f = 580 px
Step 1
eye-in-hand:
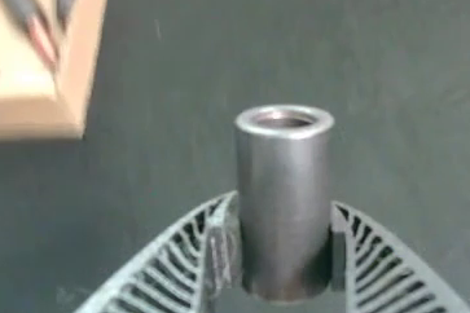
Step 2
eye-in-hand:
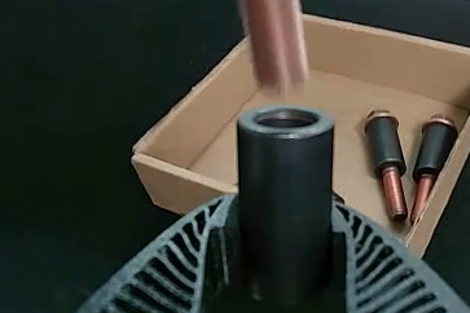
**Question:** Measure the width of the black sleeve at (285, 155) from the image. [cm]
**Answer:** 1.9 cm

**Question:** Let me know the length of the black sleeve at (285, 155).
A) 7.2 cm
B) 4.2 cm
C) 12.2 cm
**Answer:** B

